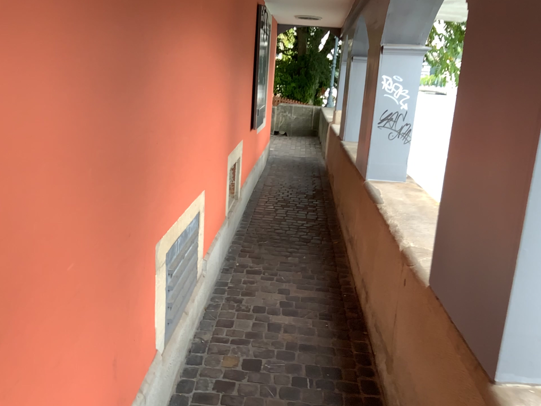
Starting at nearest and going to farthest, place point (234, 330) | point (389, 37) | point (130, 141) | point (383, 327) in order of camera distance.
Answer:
1. point (130, 141)
2. point (383, 327)
3. point (234, 330)
4. point (389, 37)

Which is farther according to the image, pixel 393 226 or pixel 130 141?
pixel 393 226

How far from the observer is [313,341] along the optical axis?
2535mm

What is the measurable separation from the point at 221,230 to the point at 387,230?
1.78 meters

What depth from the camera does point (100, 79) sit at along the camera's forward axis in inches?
43.5

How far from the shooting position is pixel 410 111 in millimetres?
3174

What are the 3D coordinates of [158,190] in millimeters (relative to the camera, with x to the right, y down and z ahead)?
(-420, -48, 1687)

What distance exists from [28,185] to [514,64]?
1.07 meters

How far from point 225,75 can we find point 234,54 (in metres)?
0.36

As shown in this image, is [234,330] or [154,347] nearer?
[154,347]

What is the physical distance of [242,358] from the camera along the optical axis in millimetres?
2333

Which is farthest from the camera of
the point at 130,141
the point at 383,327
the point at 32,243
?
the point at 383,327

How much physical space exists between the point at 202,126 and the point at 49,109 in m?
1.55

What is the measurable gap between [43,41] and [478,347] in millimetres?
1243

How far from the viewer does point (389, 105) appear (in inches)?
124

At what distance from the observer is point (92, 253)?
114cm

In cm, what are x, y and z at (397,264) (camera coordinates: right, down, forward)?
(56, 27, 200)

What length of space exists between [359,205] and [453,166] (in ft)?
5.86

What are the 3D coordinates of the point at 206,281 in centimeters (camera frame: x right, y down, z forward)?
(-42, 52, 300)

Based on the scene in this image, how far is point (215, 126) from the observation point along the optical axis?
284 centimetres

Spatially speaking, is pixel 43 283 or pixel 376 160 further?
pixel 376 160

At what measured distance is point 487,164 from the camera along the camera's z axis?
1181 mm

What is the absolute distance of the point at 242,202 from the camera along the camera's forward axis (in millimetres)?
4946
